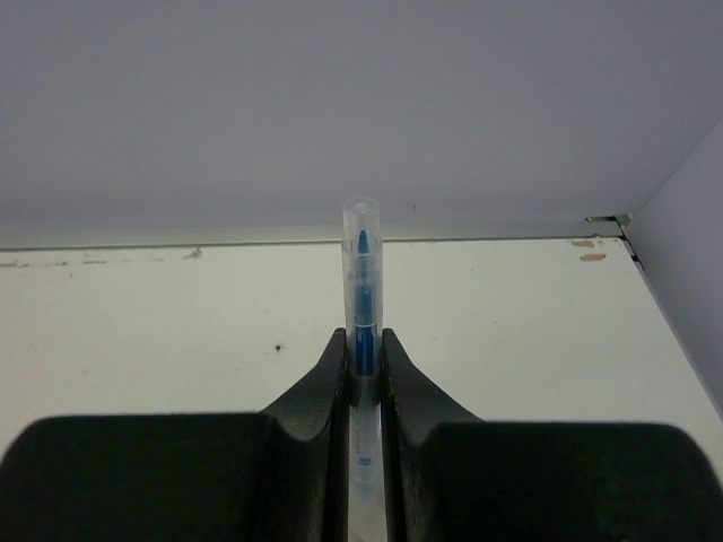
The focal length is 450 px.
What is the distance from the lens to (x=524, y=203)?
0.48 metres

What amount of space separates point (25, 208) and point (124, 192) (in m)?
0.09

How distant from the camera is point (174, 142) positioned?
1.184ft

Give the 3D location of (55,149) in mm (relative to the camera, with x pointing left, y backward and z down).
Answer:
(252, -352, -103)

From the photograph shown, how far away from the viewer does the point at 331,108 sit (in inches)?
13.90

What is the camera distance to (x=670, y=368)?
0.40 meters

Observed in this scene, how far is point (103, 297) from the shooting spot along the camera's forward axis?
375 millimetres

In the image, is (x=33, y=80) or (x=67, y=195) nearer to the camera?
(x=33, y=80)

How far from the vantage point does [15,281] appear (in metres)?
0.37

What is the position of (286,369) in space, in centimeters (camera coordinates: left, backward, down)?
(6.8, -35.8, 7.4)

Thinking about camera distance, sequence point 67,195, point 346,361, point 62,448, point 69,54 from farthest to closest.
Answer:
point 67,195, point 69,54, point 346,361, point 62,448

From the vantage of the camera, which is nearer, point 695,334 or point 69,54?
point 69,54

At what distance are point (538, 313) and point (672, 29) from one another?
24.8 centimetres

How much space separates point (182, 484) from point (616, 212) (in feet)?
1.90

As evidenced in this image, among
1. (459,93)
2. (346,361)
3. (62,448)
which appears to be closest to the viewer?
(62,448)

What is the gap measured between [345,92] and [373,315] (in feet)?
0.90

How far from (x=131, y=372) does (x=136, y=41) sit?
0.779 ft

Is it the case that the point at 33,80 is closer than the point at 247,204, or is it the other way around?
the point at 33,80

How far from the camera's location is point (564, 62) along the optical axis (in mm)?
345

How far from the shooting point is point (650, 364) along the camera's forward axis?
0.40 m

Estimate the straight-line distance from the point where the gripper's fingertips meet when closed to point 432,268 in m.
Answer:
0.29

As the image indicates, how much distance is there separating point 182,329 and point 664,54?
1.474 feet

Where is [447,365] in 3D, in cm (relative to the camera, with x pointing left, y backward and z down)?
(-6.5, -37.6, 7.4)

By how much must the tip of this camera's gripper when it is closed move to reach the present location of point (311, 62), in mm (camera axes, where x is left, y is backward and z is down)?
(41, -170, -173)

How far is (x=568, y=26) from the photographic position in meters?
0.32

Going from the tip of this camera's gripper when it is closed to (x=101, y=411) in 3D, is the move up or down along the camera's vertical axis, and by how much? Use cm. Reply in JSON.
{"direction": "down", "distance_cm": 8.0}

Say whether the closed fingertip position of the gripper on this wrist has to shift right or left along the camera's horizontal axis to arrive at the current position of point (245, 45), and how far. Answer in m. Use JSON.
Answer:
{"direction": "left", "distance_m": 0.084}
